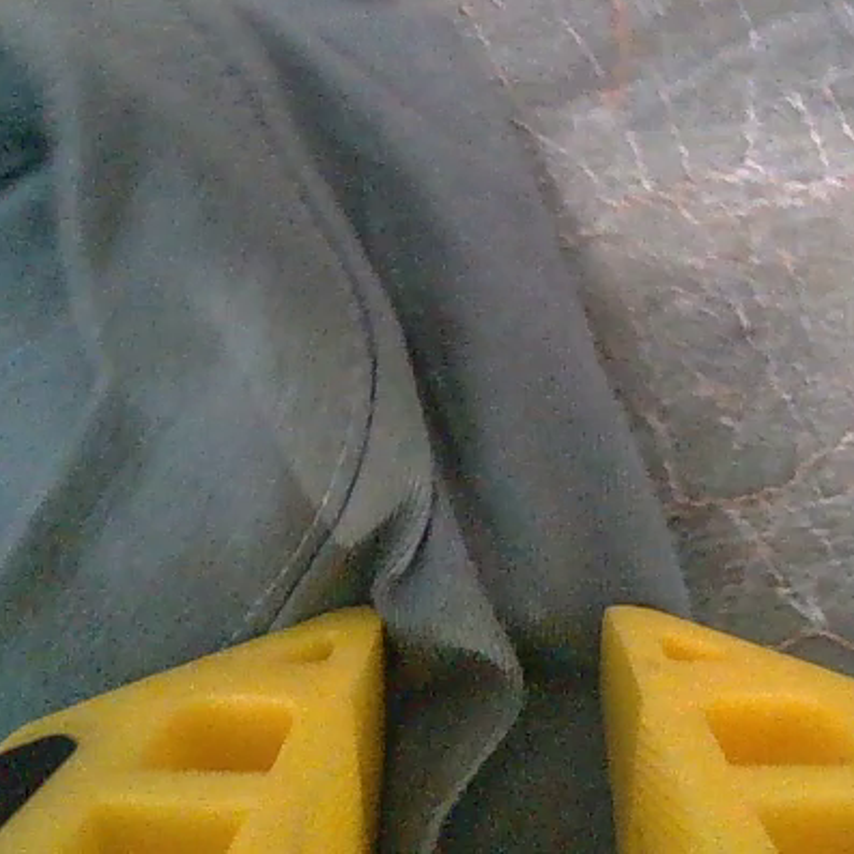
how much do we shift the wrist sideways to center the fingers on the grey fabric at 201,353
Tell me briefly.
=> Roughly 1.6in to the left for the grey fabric at 201,353.
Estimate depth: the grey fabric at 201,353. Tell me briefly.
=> 4.4in, roughly.
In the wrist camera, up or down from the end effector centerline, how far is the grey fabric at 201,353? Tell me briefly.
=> That's 0.8in up, gripper frame.
